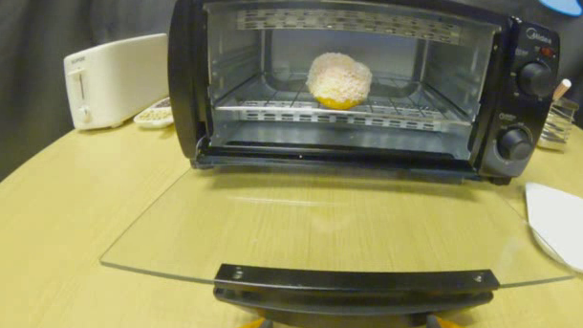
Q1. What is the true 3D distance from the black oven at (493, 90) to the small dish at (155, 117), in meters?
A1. around 0.461 meters

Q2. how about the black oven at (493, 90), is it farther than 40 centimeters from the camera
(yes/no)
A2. no

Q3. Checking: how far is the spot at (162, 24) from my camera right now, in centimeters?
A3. around 69.7 centimeters

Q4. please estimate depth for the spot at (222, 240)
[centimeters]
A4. around 22.2 centimeters

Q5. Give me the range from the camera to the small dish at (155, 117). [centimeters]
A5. around 46.8 centimeters

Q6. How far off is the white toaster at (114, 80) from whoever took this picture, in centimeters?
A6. around 43.9 centimeters

